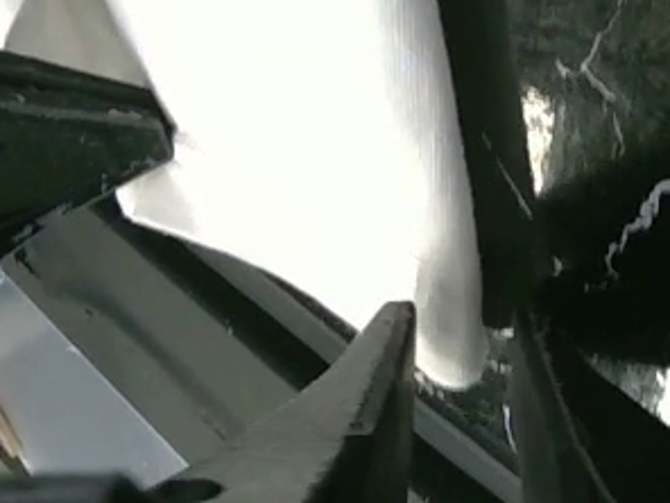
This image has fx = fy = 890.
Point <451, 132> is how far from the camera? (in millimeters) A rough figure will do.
Around 130 mm
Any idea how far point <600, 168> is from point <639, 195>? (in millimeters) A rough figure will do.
Around 7 mm
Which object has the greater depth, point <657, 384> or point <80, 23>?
Point <80, 23>
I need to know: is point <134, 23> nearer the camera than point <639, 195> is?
No
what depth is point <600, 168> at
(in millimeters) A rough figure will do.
Around 117 mm
